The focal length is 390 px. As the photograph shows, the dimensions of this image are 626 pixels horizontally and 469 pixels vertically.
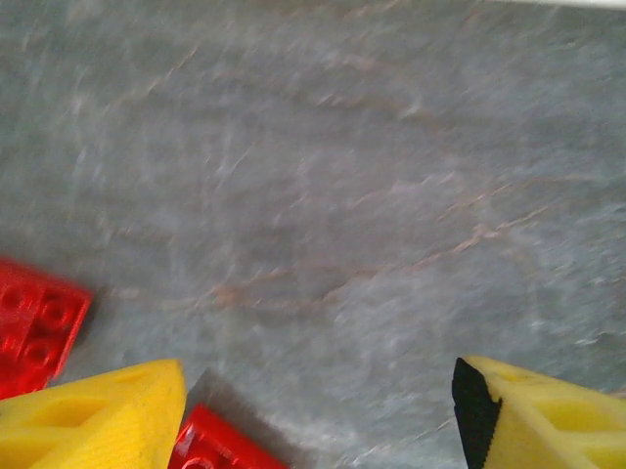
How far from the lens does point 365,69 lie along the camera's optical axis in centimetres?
18.2

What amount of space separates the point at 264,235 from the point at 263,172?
0.029m

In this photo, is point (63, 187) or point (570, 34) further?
point (570, 34)

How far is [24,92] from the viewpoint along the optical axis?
6.59 inches

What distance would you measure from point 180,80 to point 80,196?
0.068 meters

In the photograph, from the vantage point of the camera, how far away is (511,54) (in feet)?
0.623

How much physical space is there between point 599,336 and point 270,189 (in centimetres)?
17.7

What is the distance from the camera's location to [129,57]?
0.172 metres

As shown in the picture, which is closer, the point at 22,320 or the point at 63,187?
the point at 22,320

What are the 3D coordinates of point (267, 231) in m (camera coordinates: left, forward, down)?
(0.019, 0.175, -0.002)

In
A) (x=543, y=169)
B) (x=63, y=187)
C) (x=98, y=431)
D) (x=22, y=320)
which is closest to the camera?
(x=98, y=431)

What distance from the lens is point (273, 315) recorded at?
17.4 centimetres

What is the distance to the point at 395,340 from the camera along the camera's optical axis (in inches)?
7.05

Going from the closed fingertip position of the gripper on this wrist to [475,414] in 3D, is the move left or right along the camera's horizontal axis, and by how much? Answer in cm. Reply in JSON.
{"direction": "right", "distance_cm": 3.4}

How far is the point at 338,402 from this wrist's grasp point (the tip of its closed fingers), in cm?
9.3

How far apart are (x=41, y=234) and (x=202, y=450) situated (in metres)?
0.114

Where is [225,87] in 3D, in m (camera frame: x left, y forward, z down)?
(0.038, 0.176, -0.068)

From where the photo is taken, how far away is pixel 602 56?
0.638ft

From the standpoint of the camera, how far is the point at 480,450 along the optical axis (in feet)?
0.259

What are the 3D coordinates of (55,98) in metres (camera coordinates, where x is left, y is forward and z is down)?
(0.112, 0.168, -0.061)

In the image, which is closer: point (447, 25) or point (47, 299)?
point (47, 299)

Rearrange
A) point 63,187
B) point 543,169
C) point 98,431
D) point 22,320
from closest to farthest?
1. point 98,431
2. point 22,320
3. point 63,187
4. point 543,169

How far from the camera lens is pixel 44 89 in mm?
168

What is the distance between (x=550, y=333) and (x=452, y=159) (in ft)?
0.321

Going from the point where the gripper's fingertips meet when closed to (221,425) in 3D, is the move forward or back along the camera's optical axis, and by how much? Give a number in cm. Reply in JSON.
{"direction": "forward", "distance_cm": 6.8}

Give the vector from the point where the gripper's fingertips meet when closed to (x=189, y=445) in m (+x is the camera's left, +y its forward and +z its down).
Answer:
(0.047, 0.055, 0.047)

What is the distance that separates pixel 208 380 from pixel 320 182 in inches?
4.04
